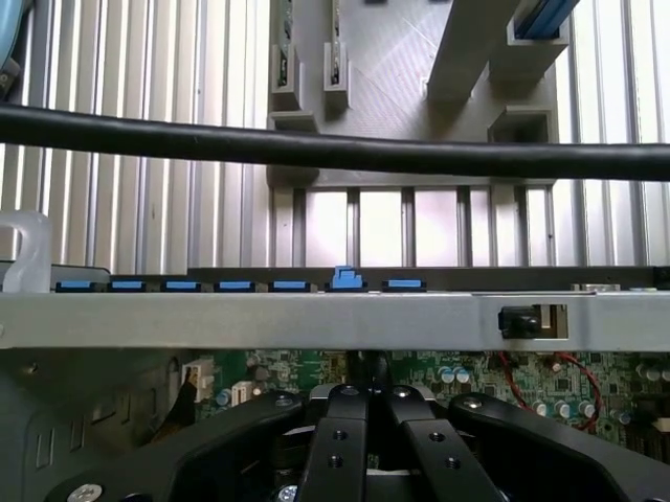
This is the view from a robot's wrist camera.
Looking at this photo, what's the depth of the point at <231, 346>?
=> ~12.3 centimetres
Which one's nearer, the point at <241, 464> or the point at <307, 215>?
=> the point at <241, 464>
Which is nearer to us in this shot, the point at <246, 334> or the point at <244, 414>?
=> the point at <244, 414>
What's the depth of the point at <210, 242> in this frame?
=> ~29.9 centimetres
